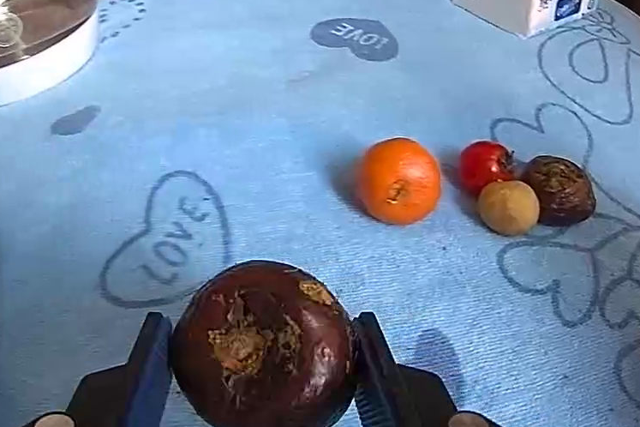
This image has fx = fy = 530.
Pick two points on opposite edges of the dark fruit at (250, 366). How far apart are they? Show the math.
True span: about 4.0 cm
Endpoints: (192, 407), (340, 305)
Apparent span = sqrt((340 - 192)^2 + (407 - 305)^2) = 180 px
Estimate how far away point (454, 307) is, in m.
0.202
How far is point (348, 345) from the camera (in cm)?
10.8
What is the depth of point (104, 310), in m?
0.209
